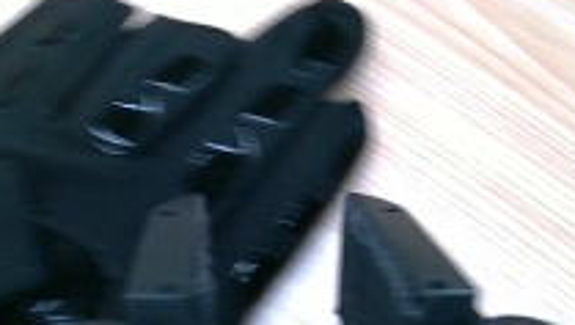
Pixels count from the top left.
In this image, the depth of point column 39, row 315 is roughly 0.100 m.
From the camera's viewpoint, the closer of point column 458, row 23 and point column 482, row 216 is point column 482, row 216.
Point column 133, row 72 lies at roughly 0.147 m from the camera.
